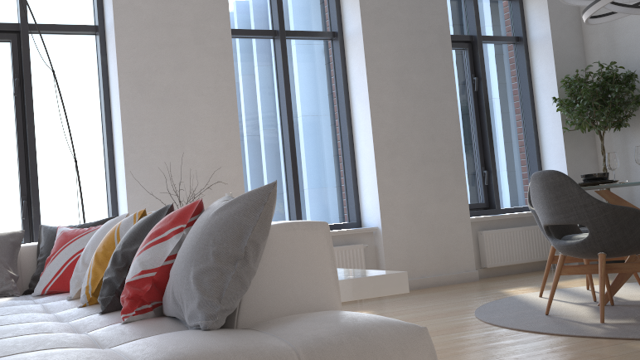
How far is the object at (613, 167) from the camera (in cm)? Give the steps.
Edge pixels: (612, 151), (614, 182)
Physical size ≈ 20.3 cm
Size in pixels = √((614 - 612)² + (182 - 151)²) = 31 px
Focal length ≈ 740 px
Depth = focal length · physical size / size in pixels = 740 · 20.3 / 31 = 484.6 cm
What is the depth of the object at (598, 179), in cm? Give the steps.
Edge pixels: (579, 184), (616, 180)
Physical size ≈ 22.7 cm
Size in pixels = √((616 - 579)² + (184 - 180)²) = 37 px
Depth = focal length · physical size / size in pixels = 740 · 22.7 / 37 = 454.0 cm
